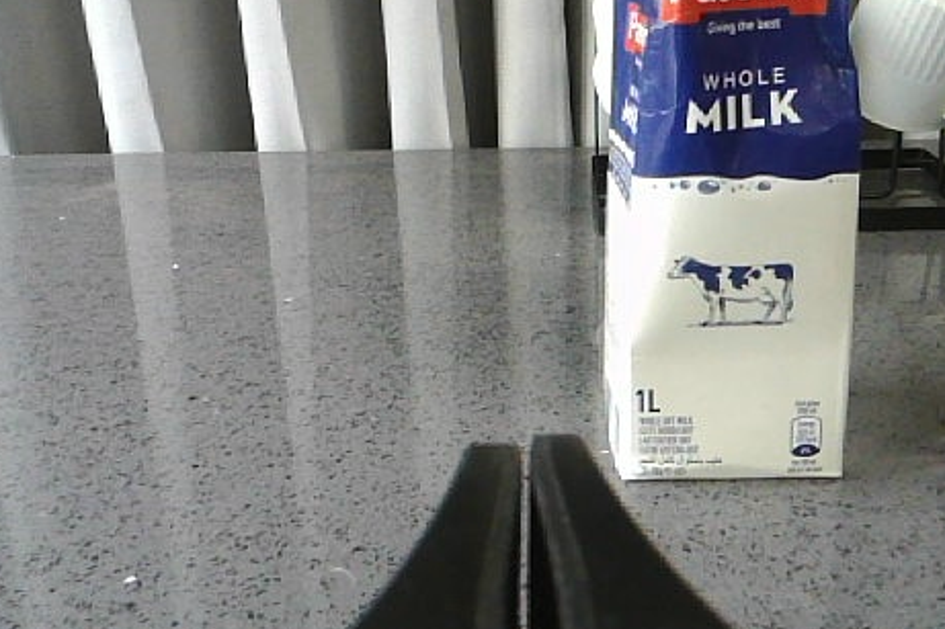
right of the claw: the milk? yes
Along the direction of approach, how far does the milk lie ahead of the tips? Give it in centimetres. Round it. Spell it out. eighteen centimetres
